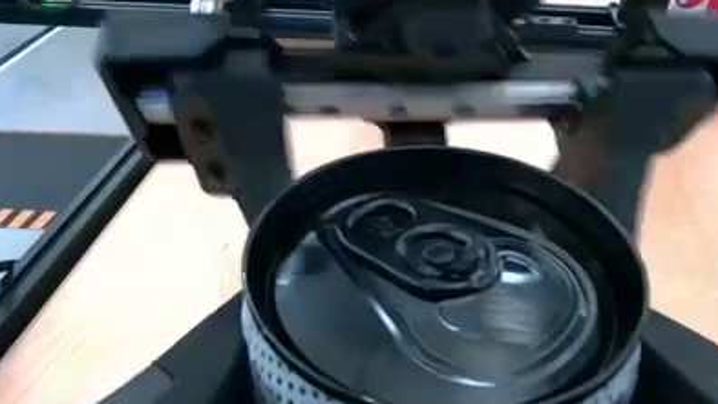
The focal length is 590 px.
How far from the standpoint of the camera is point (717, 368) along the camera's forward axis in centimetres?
7.3

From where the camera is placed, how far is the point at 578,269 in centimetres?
8.5

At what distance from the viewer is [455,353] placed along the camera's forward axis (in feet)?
0.240

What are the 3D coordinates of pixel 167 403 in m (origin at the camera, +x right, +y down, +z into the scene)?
(-0.021, 0.022, 0.065)

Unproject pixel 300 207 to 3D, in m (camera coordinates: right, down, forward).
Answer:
(-0.009, 0.001, 0.091)

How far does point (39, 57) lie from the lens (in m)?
2.544

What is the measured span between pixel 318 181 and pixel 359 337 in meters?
0.027

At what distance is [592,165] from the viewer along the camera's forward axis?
6.61 inches

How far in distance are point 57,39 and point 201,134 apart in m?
2.946

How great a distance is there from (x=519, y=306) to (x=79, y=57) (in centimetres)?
281.3

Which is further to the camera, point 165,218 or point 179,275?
point 165,218

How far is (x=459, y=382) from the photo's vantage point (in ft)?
0.229

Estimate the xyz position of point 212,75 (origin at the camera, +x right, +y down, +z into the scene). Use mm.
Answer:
(-35, -30, 145)

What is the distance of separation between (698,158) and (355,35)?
31.5cm

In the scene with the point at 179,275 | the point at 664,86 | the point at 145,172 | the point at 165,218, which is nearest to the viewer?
the point at 664,86

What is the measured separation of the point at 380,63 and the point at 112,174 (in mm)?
263

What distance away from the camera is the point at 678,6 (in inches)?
16.33

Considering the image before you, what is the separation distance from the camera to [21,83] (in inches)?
92.50

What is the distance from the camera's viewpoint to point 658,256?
1.011 ft

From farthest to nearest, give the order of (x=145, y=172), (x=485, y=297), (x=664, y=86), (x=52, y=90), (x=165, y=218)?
(x=52, y=90), (x=145, y=172), (x=165, y=218), (x=664, y=86), (x=485, y=297)

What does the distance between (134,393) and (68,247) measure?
275mm

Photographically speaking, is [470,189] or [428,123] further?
[428,123]

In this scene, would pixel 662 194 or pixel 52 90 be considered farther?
pixel 52 90
